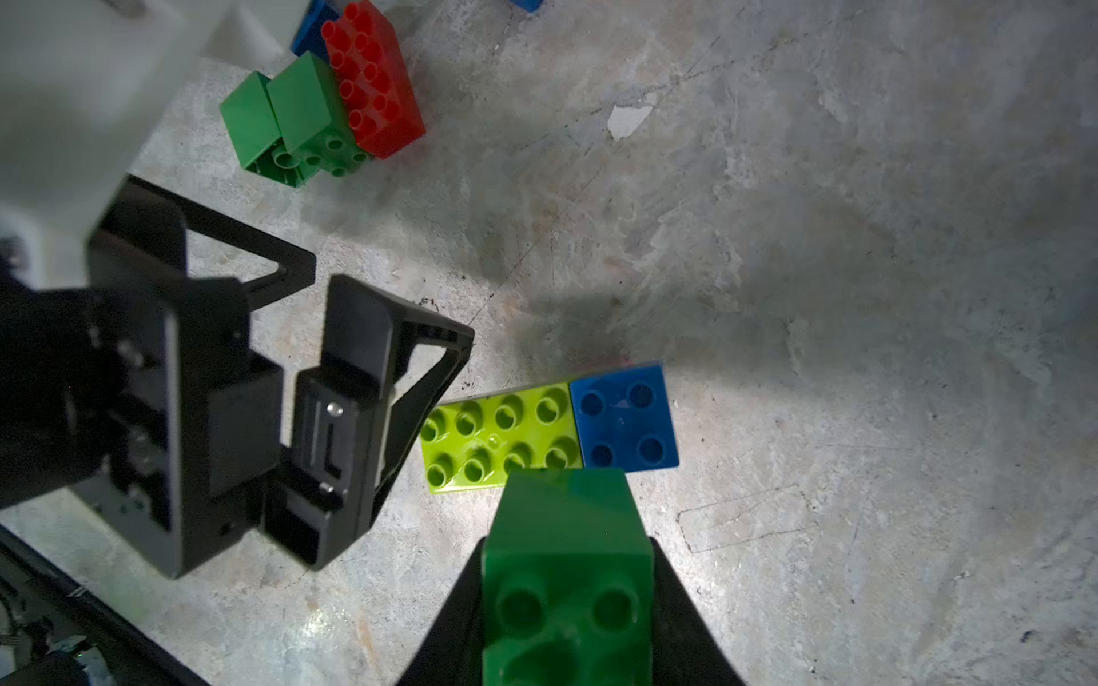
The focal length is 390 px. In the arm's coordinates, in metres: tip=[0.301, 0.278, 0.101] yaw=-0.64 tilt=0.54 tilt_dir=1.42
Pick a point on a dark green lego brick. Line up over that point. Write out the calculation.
Dark green lego brick: at (564, 535)
Spot straight below the gripper: (561, 559)
Gap right in the image ≈ 0.006 m
Gap up in the image ≈ 0.014 m
Image right, in the arm's axes = (cos(yaw), sin(yaw)) = (cos(-0.64), sin(-0.64)) = (0.802, -0.597)
Image up, in the arm's axes = (-sin(yaw), cos(yaw)) = (0.597, 0.802)
Move = gap right × image right + gap up × image up = 0.006 × (0.802, -0.597) + 0.014 × (0.597, 0.802) = (0.013, 0.008) m
Target = tip + move = (0.301, 0.278) + (0.013, 0.008) = (0.314, 0.286) m
Distance to move = √(0.013² + 0.008²) = 0.015 m
Lined up before the move (within 0.02 m)? 0.015 < 0.02, so yes
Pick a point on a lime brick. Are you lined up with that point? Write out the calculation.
Lime brick: at (498, 437)
Spot straight below the gripper: (561, 559)
Gap right in the image ≈ -0.036 m
Gap up in the image ≈ 0.017 m
Image right, in the arm's axes = (cos(yaw), sin(yaw)) = (cos(-0.64), sin(-0.64)) = (0.802, -0.597)
Image up, in the arm's axes = (-sin(yaw), cos(yaw)) = (0.597, 0.802)
Move = gap right × image right + gap up × image up = -0.036 × (0.802, -0.597) + 0.017 × (0.597, 0.802) = (-0.019, 0.035) m
Target = tip + move = (0.301, 0.278) + (-0.019, 0.035) = (0.282, 0.313) m
Distance to move = √((-0.019)² + 0.035²) = 0.040 m
Lined up (within 0.02 m)? 0.040 ≥ 0.02, so no
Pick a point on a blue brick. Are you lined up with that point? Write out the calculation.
Blue brick: at (623, 418)
Spot straight below the gripper: (561, 559)
Gap right in the image ≈ 0.010 m
Gap up in the image ≈ 0.026 m
Image right, in the arm's axes = (cos(yaw), sin(yaw)) = (cos(-0.64), sin(-0.64)) = (0.802, -0.597)
Image up, in the arm's axes = (-sin(yaw), cos(yaw)) = (0.597, 0.802)
Move = gap right × image right + gap up × image up = 0.010 × (0.802, -0.597) + 0.026 × (0.597, 0.802) = (0.024, 0.015) m
Target = tip + move = (0.301, 0.278) + (0.024, 0.015) = (0.325, 0.293) m
Distance to move = √(0.024² + 0.015²) = 0.028 m
Lined up (within 0.02 m)? 0.028 ≥ 0.02, so no
